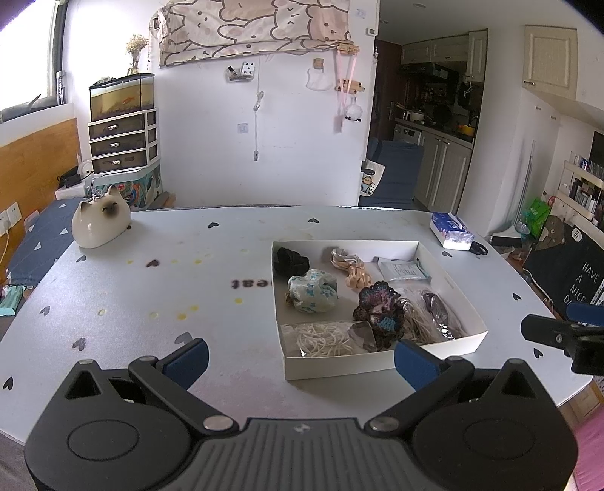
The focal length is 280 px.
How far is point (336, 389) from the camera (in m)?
0.340
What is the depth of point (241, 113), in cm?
126.0
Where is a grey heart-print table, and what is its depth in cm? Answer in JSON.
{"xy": [150, 295], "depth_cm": 45.8}
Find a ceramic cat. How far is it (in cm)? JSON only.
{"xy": [100, 223], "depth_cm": 55.0}
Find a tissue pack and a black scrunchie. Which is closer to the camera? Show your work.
Tissue pack: pixel (451, 230), depth: about 63.2 cm
Black scrunchie: pixel (288, 260), depth: about 50.9 cm
Comparison: 50.9 < 63.2
Answer: black scrunchie
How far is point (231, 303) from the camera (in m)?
0.459
